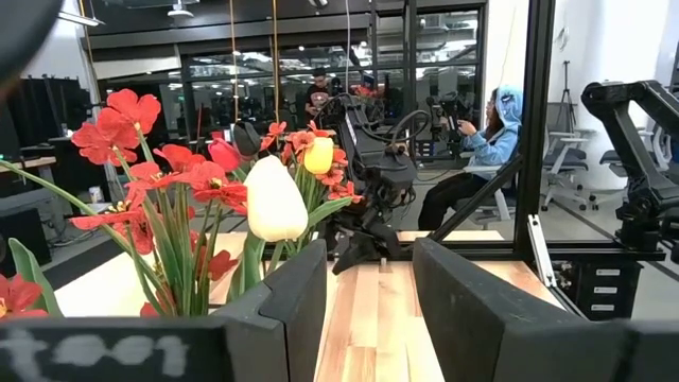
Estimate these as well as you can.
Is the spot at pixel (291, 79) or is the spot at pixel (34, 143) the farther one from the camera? The spot at pixel (291, 79).
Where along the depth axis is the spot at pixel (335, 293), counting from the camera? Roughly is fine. 0.7 m.
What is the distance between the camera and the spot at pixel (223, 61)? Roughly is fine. 4.7 m.
